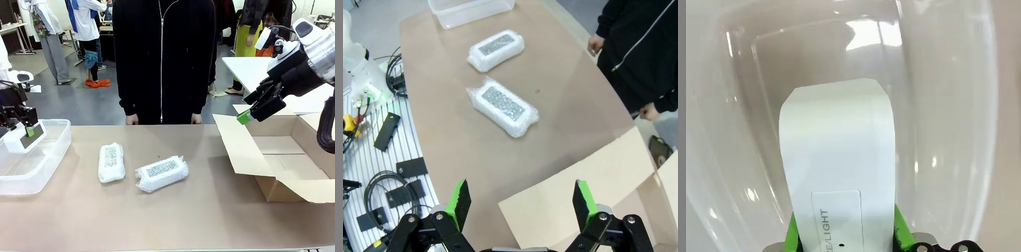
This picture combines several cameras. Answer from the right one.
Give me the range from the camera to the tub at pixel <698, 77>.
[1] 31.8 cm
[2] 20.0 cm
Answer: 2
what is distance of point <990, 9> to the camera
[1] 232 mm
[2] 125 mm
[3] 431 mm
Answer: 1
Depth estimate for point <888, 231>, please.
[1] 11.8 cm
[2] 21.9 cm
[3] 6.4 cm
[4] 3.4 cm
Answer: 1
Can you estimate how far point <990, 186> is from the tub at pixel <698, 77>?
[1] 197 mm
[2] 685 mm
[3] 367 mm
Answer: 3
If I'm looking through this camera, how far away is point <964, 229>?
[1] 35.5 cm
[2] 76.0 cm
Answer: 1
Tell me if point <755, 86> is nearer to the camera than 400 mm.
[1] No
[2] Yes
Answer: 2
